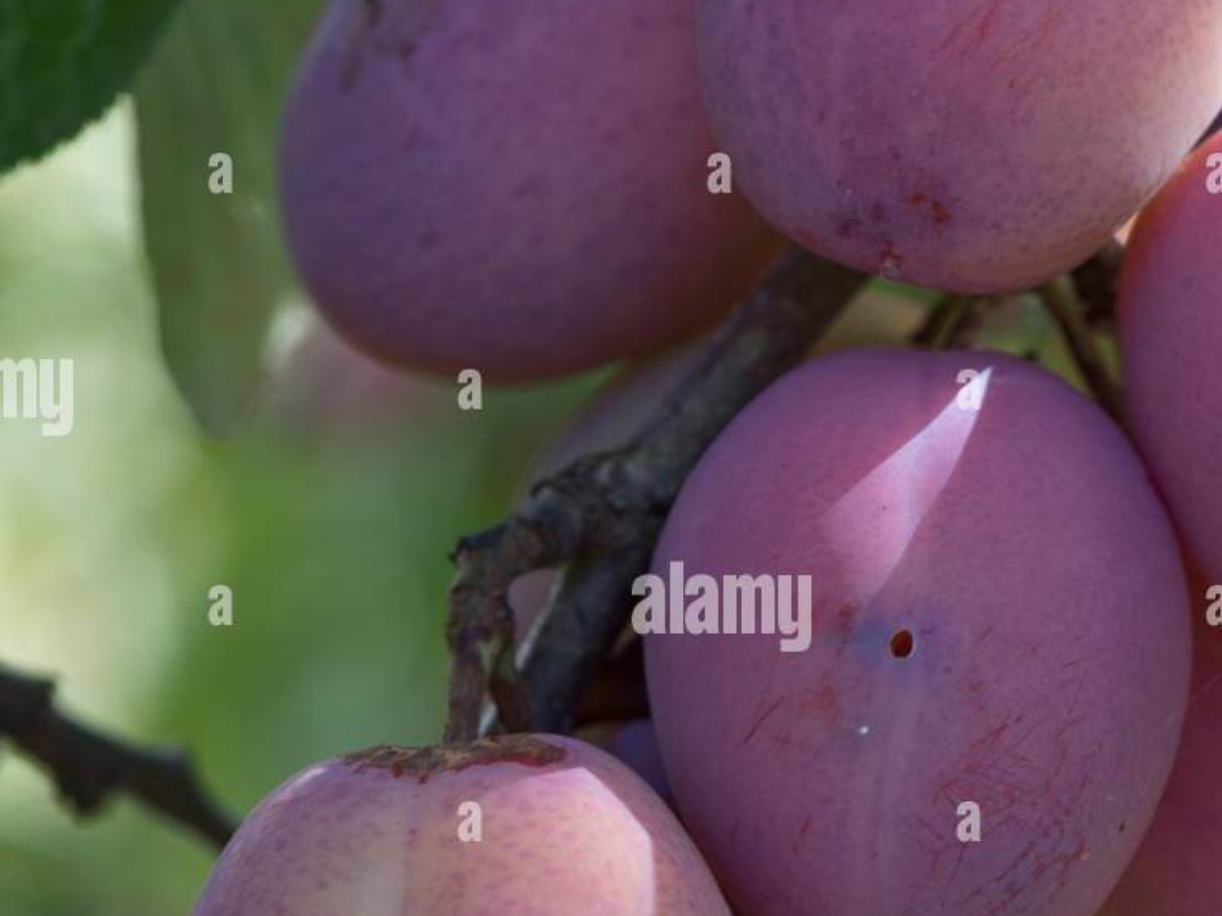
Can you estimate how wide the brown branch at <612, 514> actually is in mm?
8
